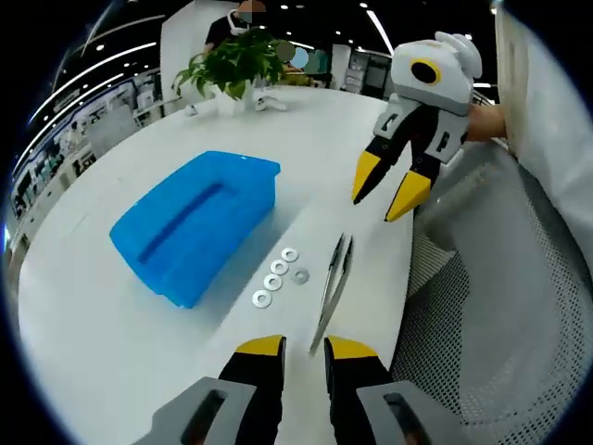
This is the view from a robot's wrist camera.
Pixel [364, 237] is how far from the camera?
Looking through the camera, pixel [364, 237] is about 20.7 centimetres away.

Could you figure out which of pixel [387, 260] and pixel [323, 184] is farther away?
In terms of distance to the camera, between pixel [387, 260] and pixel [323, 184] the larger belongs to pixel [323, 184].

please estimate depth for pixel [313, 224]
The camera's distance to pixel [313, 224] comes out to 21.5 centimetres.

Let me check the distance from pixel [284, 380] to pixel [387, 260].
The distance separating pixel [284, 380] and pixel [387, 260] is roughly 14.9 centimetres.

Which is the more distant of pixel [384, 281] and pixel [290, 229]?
Of pixel [384, 281] and pixel [290, 229], the one sitting further away is pixel [290, 229].

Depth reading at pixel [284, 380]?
The estimated depth of pixel [284, 380] from the camera is 11.4 centimetres.

